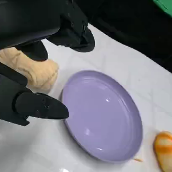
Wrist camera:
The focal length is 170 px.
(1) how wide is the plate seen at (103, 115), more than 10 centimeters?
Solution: yes
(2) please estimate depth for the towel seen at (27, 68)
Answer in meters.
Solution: 0.287
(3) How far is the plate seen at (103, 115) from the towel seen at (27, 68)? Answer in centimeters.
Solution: 18.8
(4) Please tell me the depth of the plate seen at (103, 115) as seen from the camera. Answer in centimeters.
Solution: 34.9
